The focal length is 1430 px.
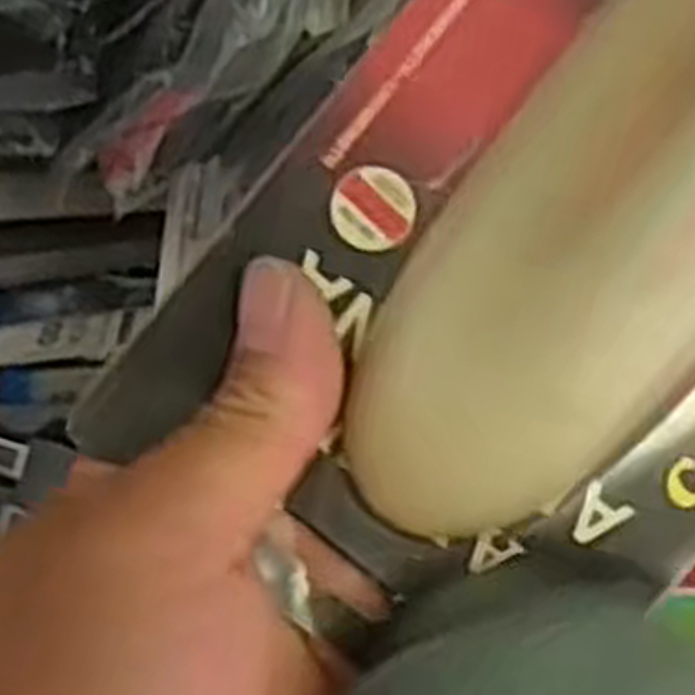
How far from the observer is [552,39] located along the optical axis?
0.278 m

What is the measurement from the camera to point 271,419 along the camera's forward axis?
0.256m

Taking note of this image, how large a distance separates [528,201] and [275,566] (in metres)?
0.085

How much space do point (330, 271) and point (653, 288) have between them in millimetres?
65

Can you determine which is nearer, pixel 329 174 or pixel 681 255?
pixel 681 255

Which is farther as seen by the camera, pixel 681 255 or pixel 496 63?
pixel 496 63

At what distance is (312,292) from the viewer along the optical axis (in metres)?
0.263

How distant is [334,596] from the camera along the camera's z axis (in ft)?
0.905

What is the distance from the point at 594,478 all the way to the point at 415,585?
40 millimetres

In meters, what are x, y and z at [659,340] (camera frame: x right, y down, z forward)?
(0.057, -0.001, 0.260)

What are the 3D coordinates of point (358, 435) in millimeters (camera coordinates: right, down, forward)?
(2, 17, 272)

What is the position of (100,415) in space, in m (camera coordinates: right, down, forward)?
(-0.046, 0.013, 0.276)

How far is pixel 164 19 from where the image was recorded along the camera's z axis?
65.6cm

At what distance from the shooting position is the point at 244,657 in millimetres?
245

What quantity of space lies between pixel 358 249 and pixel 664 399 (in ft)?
0.215

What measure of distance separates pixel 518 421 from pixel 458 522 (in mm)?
27

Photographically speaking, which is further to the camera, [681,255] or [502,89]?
[502,89]

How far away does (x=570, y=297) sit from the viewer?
9.43 inches

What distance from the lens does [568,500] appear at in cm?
27.5

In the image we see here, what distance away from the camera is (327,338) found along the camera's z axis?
0.862 feet

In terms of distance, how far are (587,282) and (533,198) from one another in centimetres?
2.1
